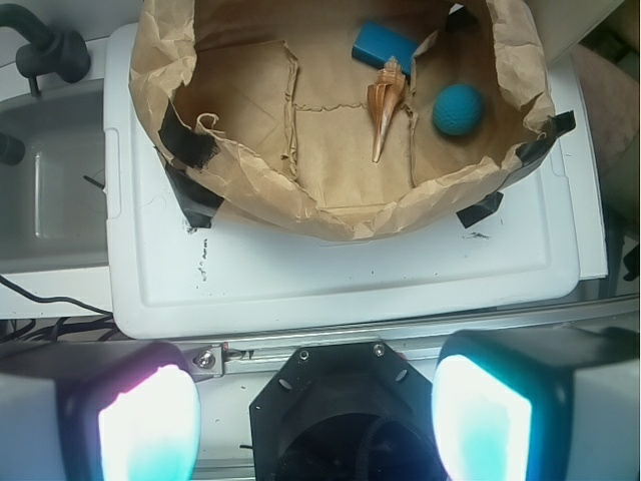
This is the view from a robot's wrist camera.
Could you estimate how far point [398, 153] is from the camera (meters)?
0.287 m
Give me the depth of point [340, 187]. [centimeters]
28.5 cm
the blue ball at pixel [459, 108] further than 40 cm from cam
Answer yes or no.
no
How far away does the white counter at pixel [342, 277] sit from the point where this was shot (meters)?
0.279 m
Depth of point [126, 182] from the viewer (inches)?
11.4 in
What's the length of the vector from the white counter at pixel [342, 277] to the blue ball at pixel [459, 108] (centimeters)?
16.9 cm
